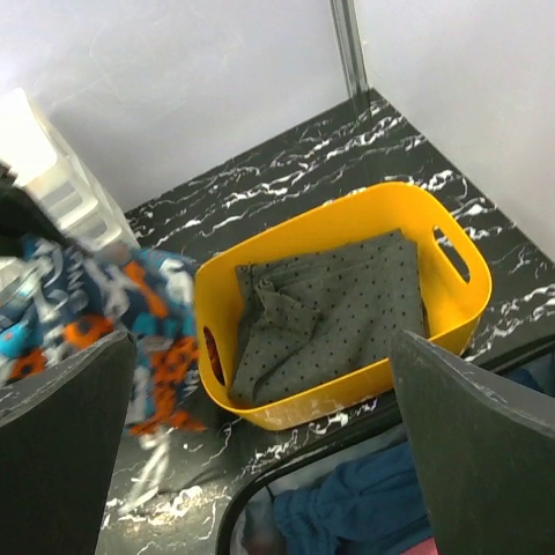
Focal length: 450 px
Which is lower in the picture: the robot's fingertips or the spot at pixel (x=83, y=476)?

The spot at pixel (x=83, y=476).

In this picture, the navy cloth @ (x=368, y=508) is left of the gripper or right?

Right.

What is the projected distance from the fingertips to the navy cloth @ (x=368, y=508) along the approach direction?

About 10 mm.

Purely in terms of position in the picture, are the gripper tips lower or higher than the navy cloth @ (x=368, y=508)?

Higher.

